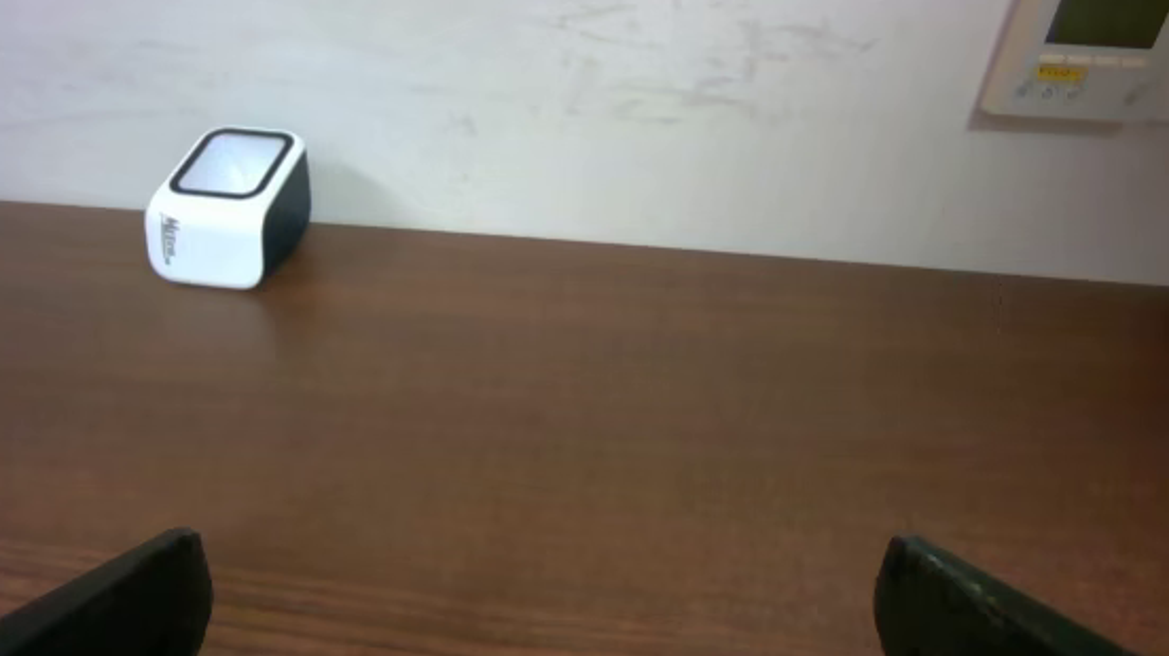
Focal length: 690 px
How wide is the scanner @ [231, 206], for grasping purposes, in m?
roughly 0.12 m
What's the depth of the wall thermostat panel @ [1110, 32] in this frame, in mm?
Somewhere near 516 mm.
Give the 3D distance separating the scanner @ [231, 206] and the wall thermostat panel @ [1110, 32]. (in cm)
Estimated: 67 cm.
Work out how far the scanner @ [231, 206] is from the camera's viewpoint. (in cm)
The depth is 49 cm.
